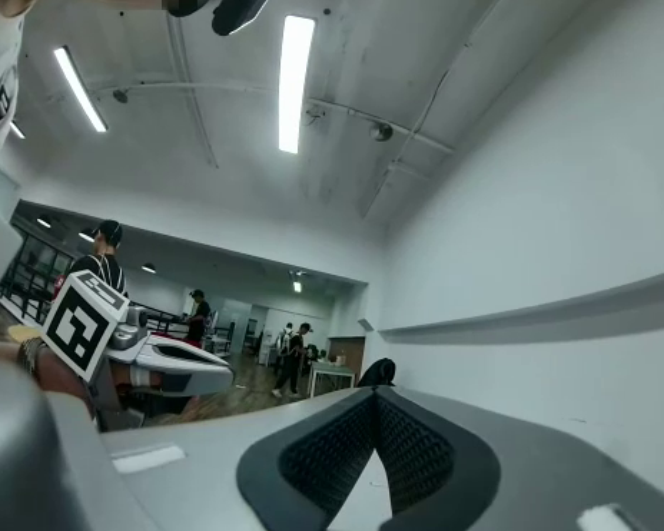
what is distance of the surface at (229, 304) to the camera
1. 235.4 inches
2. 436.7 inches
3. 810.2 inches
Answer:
1
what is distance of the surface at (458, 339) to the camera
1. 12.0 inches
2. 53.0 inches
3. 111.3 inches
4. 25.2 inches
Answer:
2
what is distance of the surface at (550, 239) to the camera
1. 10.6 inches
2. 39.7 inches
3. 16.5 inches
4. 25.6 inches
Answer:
4
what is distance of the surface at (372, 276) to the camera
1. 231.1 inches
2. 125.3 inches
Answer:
2
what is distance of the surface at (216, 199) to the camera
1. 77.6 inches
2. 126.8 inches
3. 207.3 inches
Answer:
2
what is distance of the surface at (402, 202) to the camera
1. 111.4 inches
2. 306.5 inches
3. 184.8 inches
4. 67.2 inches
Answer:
1
